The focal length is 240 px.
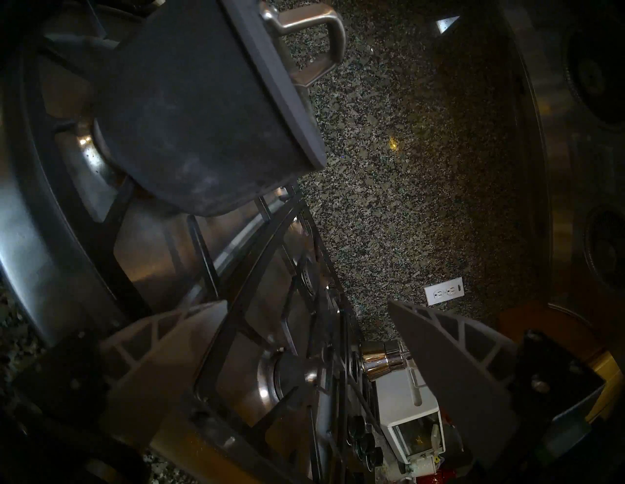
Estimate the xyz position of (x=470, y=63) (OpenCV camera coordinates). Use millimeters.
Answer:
(364, -399, 440)

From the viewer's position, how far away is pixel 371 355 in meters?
0.57

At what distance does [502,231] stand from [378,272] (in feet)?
1.17

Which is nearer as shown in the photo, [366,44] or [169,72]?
[169,72]

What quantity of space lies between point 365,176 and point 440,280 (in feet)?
1.25

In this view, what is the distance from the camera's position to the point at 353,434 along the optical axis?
0.37 metres

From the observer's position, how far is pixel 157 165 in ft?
0.44

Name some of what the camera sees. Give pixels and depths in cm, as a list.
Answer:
- pot (190, 117): 11.8 cm

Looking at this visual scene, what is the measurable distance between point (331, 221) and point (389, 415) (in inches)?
23.58

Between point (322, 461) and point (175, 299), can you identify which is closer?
point (175, 299)

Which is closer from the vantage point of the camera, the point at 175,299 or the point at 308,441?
the point at 175,299

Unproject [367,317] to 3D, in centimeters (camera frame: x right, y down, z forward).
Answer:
(18.8, 24.8, 74.8)

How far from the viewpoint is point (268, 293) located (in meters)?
0.27

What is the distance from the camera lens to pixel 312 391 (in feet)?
0.96

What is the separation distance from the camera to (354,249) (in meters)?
0.66

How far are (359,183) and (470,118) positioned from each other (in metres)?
0.30

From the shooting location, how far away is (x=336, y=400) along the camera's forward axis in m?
0.36

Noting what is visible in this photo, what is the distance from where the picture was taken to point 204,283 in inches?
6.98
